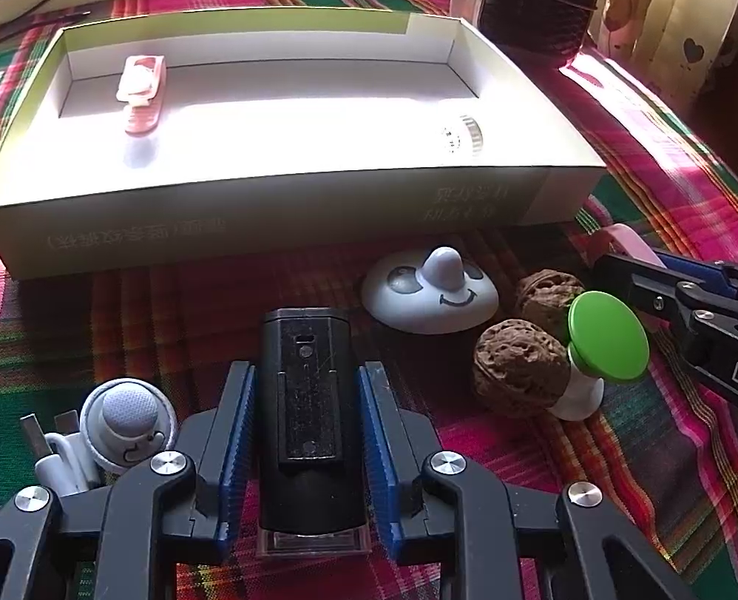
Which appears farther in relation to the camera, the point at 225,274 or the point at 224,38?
the point at 224,38

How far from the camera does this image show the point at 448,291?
0.135 m

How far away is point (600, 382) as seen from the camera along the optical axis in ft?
0.492

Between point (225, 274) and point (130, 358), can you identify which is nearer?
point (130, 358)

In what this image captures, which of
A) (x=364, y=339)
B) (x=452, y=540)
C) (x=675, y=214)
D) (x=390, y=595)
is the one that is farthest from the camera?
(x=675, y=214)

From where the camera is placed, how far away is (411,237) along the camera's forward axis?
6.78 inches

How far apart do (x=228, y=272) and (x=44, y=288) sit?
0.066m

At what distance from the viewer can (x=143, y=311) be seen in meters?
0.132

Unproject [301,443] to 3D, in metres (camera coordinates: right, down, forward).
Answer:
(-0.015, 0.034, 0.104)

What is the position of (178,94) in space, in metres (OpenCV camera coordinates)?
(-0.095, -0.105, 0.201)

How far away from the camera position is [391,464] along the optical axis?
0.279 feet

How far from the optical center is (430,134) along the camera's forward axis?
0.717 feet

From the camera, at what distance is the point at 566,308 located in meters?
0.140

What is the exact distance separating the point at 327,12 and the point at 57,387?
0.753 ft

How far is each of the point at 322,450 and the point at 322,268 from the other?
70 millimetres

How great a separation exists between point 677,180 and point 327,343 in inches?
11.64

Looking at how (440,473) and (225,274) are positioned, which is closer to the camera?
(440,473)

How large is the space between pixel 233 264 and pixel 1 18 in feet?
1.196

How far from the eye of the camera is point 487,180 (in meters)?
0.159

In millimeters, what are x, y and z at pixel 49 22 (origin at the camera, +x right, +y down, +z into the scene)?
(-246, -218, 243)

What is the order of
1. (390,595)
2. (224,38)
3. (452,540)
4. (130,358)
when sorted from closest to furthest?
(452,540) → (390,595) → (130,358) → (224,38)

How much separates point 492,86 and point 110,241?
0.219 metres

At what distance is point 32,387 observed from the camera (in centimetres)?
10.9
